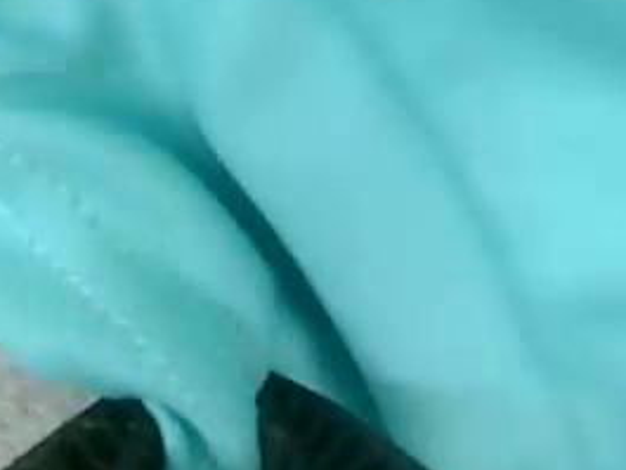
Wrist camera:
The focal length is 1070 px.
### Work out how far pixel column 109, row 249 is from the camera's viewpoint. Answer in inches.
5.0 in

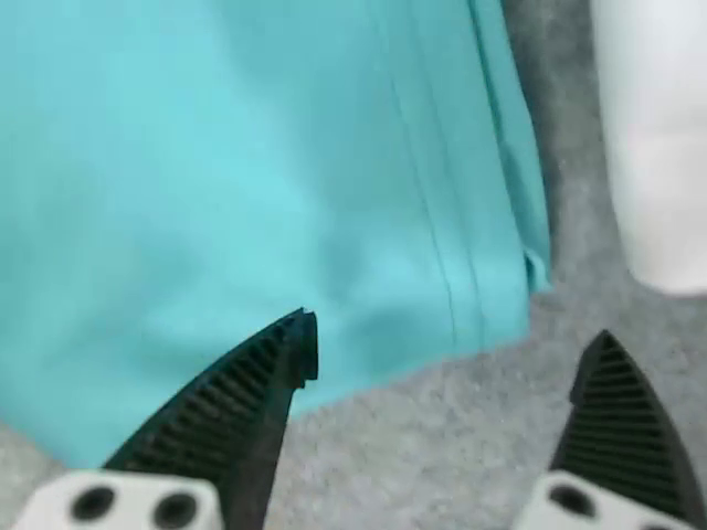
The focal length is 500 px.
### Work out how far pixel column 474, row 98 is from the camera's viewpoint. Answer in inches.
4.8 in

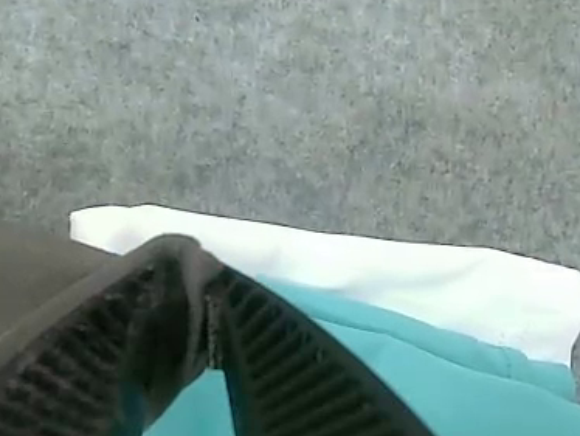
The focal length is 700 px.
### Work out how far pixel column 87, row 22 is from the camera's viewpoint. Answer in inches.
9.3 in

